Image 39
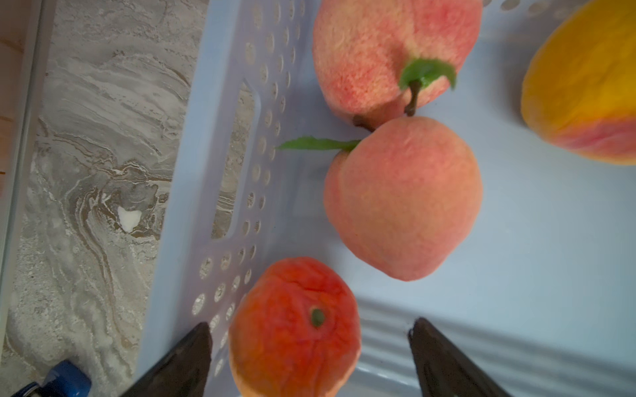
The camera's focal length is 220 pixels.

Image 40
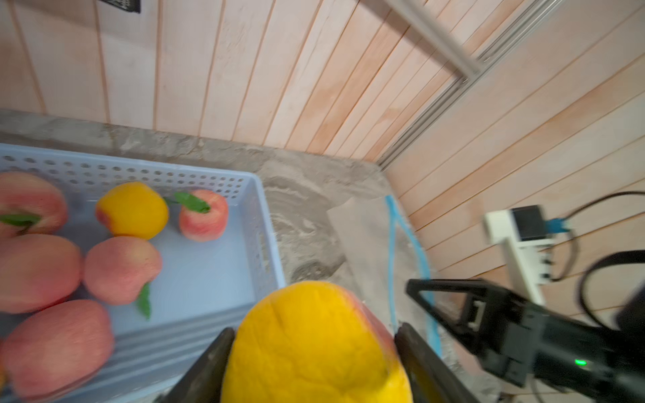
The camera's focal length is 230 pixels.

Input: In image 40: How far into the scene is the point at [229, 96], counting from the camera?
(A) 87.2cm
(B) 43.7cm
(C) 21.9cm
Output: (B) 43.7cm
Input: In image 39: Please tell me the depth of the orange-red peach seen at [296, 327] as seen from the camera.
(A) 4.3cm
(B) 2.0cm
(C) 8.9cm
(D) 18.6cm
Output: (C) 8.9cm
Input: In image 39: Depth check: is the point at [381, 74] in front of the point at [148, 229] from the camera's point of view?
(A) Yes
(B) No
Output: (A) Yes
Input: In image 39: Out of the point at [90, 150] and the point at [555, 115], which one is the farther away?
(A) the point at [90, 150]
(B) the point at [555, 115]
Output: (A) the point at [90, 150]
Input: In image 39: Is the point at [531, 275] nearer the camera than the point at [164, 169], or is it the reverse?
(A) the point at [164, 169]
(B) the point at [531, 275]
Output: (B) the point at [531, 275]
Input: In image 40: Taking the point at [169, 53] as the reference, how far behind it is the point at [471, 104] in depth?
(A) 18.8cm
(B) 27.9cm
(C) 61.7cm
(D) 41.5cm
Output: (B) 27.9cm
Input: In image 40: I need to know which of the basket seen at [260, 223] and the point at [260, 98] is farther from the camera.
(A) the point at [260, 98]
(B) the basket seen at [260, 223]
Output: (A) the point at [260, 98]
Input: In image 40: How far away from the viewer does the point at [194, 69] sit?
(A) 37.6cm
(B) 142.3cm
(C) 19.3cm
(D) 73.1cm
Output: (A) 37.6cm
